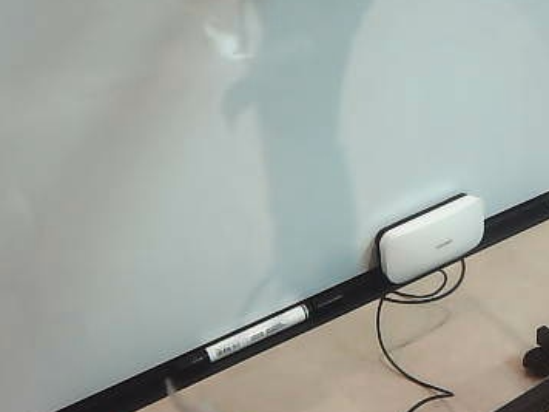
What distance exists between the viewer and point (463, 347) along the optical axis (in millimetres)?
1549

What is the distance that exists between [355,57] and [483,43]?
152mm

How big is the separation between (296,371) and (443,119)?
3.212 feet

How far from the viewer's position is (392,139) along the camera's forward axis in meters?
0.679

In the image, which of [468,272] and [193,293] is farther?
[468,272]

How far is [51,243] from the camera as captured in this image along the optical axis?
55.9 centimetres

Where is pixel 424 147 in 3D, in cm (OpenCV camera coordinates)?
(15.3, -5.9, 70.3)

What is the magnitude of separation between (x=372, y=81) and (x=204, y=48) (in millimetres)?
171

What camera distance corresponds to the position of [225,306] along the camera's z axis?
669 mm

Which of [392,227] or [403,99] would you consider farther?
[392,227]

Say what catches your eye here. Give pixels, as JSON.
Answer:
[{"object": "black cable", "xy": [403, 369]}]

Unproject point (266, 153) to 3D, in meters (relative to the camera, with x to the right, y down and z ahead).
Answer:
(-0.008, -0.047, 0.617)

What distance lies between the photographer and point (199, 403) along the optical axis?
152.7cm

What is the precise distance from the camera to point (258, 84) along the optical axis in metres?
0.584

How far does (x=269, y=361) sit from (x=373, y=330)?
0.253 metres

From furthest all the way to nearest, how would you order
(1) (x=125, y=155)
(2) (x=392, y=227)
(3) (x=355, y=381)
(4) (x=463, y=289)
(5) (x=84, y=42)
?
(4) (x=463, y=289) → (3) (x=355, y=381) → (2) (x=392, y=227) → (1) (x=125, y=155) → (5) (x=84, y=42)

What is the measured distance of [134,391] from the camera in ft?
2.116

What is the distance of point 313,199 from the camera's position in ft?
2.184
